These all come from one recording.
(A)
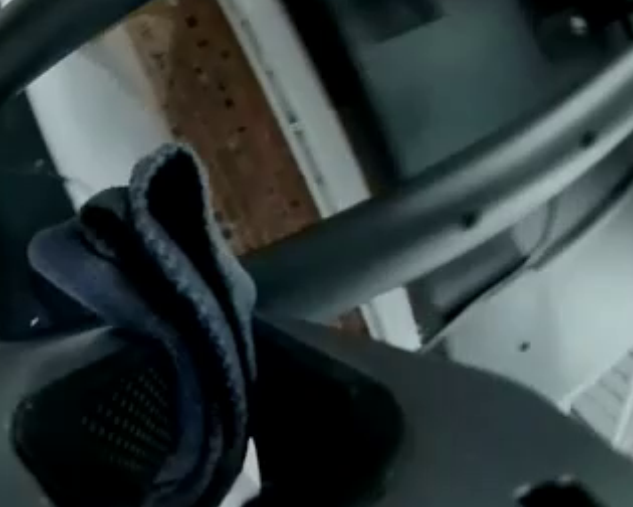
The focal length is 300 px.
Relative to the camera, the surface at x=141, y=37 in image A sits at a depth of 82 cm.
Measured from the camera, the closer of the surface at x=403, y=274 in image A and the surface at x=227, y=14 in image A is the surface at x=403, y=274 in image A.
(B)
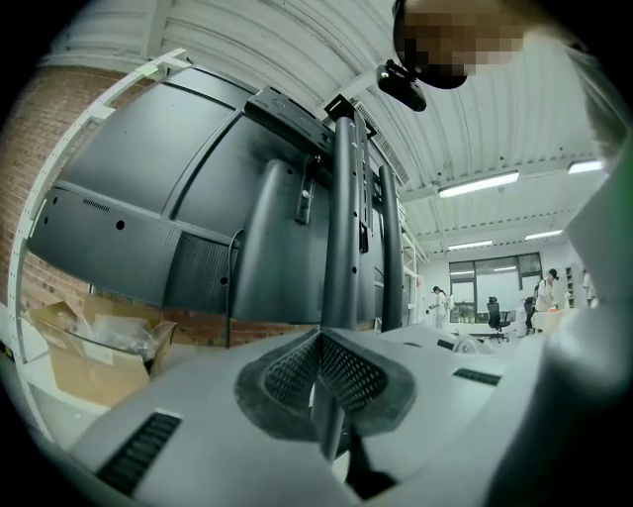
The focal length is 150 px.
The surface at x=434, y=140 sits 124 cm from the camera.
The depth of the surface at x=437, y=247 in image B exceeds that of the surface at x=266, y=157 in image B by 338 cm.
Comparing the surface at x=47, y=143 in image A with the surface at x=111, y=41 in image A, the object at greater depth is the surface at x=111, y=41 in image A.
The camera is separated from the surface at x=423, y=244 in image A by 15 cm.
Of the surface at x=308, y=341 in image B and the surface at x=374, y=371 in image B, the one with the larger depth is the surface at x=308, y=341 in image B.
